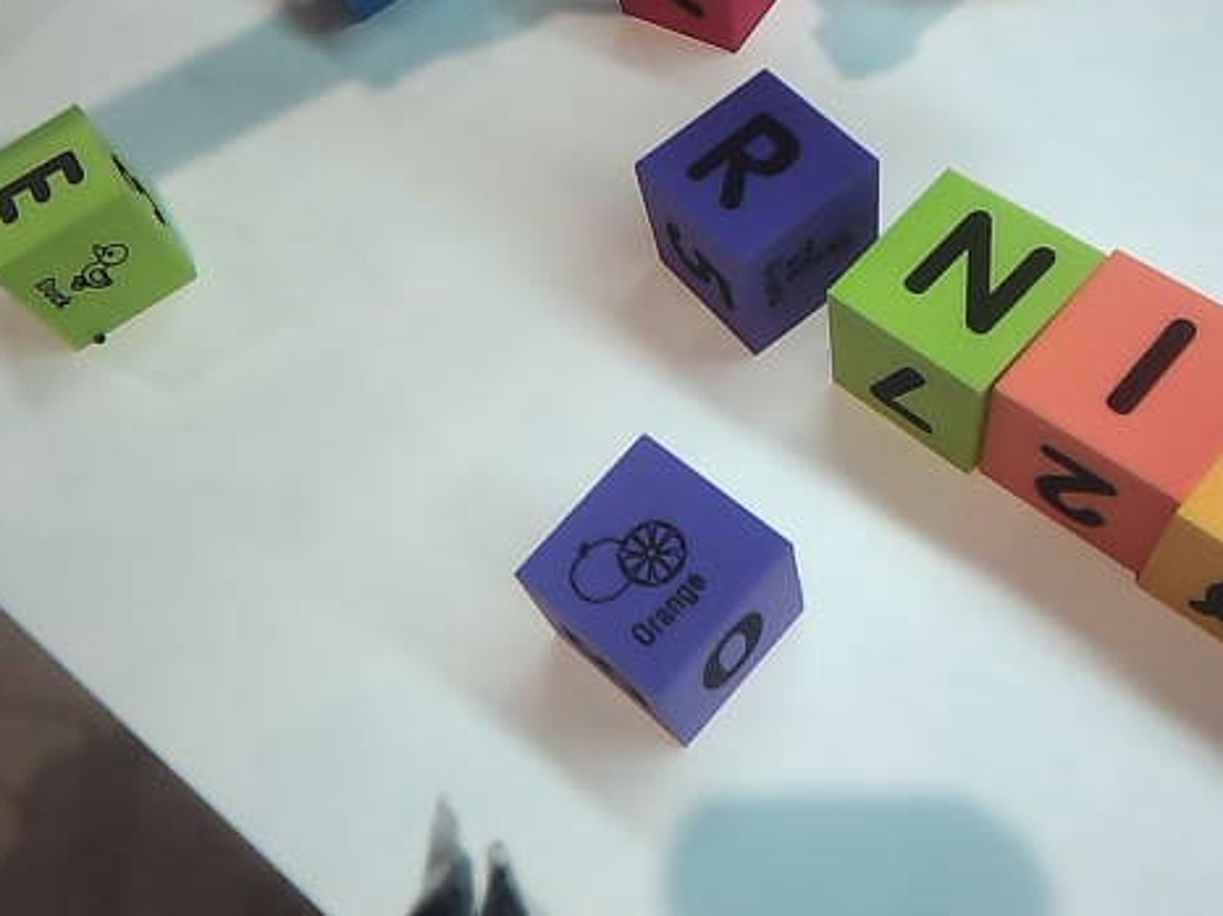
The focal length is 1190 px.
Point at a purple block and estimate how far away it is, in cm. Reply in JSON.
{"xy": [662, 578], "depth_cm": 30.1}
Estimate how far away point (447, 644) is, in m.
0.36
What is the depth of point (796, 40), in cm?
43.3
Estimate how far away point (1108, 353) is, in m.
0.30
